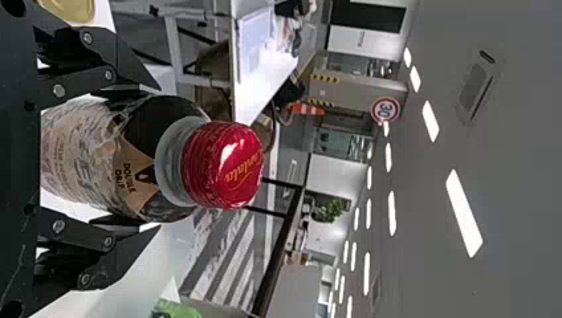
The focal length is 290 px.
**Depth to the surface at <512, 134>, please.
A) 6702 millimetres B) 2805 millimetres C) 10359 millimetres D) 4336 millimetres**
B

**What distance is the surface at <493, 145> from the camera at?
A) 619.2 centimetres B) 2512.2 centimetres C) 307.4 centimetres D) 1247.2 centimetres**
C

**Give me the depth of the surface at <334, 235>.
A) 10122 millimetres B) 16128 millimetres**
A

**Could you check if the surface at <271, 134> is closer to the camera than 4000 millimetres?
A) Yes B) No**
A

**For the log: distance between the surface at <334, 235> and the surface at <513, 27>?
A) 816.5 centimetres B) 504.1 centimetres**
A

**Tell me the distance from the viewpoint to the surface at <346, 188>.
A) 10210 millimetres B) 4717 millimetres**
A

